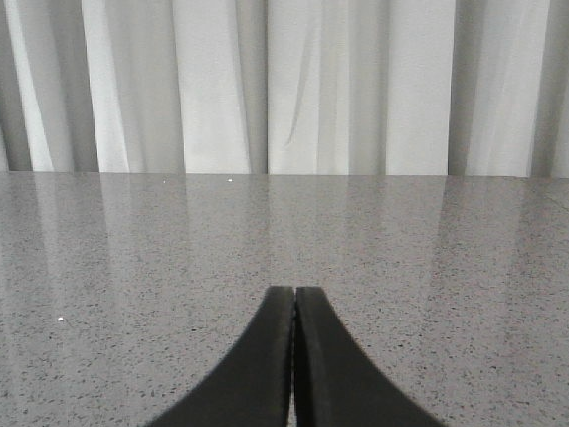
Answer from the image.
Which has the larger distance to the camera, the spot at 351,11 or the spot at 194,172?
Answer:
The spot at 194,172
Which has the larger distance to the camera, the spot at 394,416 or the spot at 374,113?
Answer:
The spot at 374,113
Which has the larger distance to the camera, the spot at 254,215 or the spot at 284,128?
Answer:
The spot at 284,128
Report the depth value at the spot at 6,22. Round it. Say it as you would aloud.
Answer:
Twenty-seven inches
